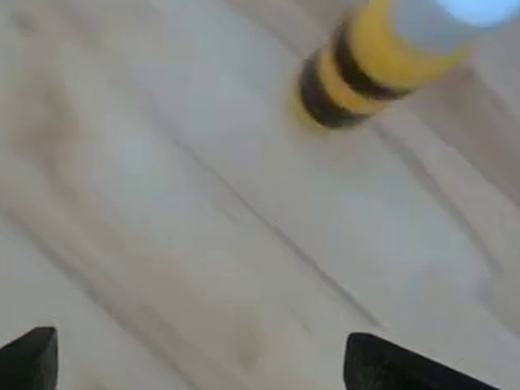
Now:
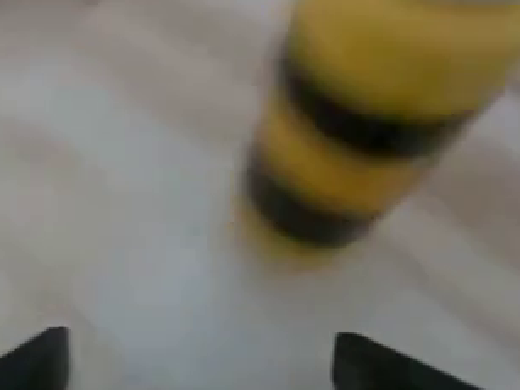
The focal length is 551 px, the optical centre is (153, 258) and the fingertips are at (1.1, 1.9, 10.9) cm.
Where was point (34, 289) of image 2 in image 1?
[157, 120]
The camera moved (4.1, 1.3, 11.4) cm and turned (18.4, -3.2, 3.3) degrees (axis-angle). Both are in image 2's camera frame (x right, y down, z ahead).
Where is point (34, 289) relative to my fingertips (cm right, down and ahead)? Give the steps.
In image 1: (157, 120)
Lens distortion: small
Corrected for the turn = (157, 120) rotated by (-18.4, 3.2, -3.3) degrees = (185, 299)
Parallax in x = 185 − 34 = 151 px
Pixels from centre = 185 − 153 = 32 px
Depth = (focal length × move right − pixels from centre × move ahead) / parallax = (551 × 4.1 − 32 × 11.4) / 151 = (2259.1 − 364.8) / 151 = 1894.3 / 151 = 12.5 cm
Right of the camera = (x − centre x) × depth / focal length = (34 − 153) × 12.5 / 551 = -2.7 cm
Down from the camera = (y − centre y) × depth / focal length = (289 − 258) × 12.5 / 551 = 0.7 cm
Offset = (right, down, depth) − fingertips = (-2.7, 0.7, 12.5) − (1.1, 1.9, 10.9) = (-3.8, -1.2, 1.6) cm
Between the fingers? no
